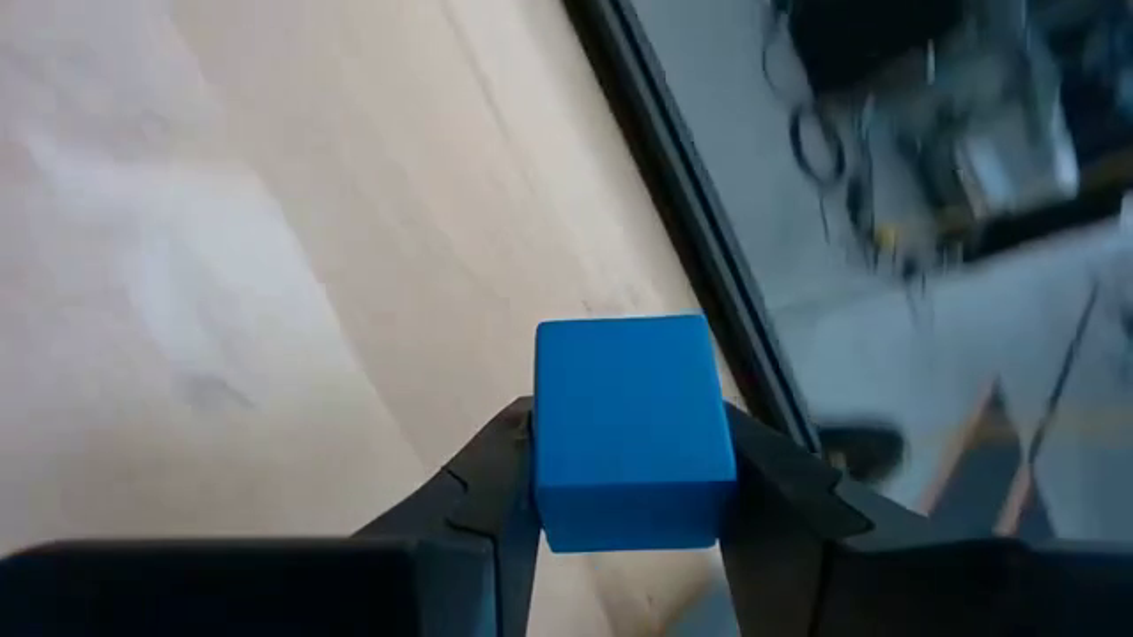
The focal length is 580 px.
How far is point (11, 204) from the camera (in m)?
0.143
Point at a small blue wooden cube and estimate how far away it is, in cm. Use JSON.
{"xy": [632, 430], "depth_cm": 8.4}
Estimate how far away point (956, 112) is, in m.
2.375
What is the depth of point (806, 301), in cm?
187.3
